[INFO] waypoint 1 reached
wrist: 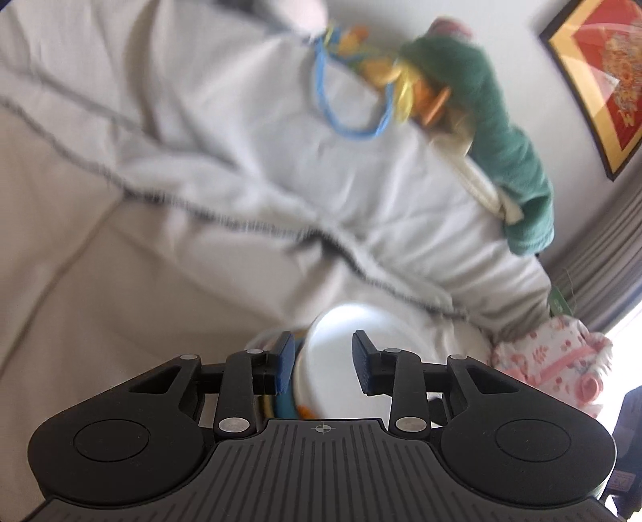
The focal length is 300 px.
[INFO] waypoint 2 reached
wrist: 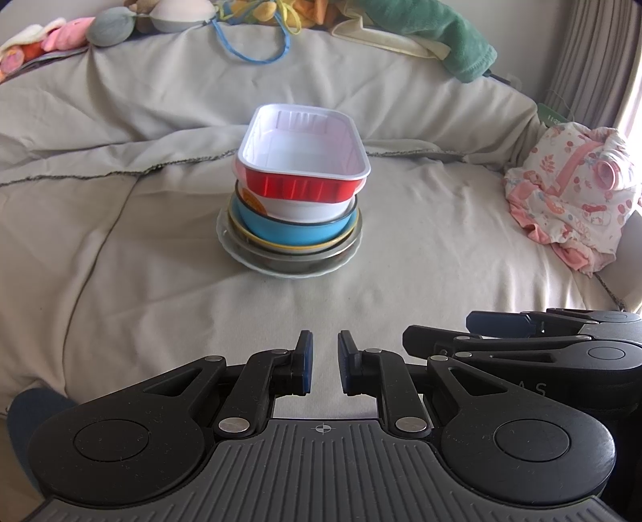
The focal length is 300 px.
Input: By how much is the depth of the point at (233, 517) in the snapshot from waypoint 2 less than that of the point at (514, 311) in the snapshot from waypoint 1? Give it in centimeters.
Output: 74.8 cm.
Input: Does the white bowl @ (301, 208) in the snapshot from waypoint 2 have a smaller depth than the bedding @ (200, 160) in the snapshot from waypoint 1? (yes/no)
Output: Yes.
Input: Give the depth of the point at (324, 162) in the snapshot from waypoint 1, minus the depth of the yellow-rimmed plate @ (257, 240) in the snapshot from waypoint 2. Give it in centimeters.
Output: 20.5 cm.
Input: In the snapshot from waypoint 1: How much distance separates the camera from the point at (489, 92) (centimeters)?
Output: 41.3 cm.
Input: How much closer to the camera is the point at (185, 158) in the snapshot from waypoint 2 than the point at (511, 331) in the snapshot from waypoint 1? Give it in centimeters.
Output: 26.5 cm.
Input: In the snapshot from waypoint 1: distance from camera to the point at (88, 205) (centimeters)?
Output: 29.1 cm.
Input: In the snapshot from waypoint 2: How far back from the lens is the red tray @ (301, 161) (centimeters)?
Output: 30.9 cm.
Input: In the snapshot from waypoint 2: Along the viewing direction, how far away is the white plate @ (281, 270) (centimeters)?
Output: 32.3 cm.
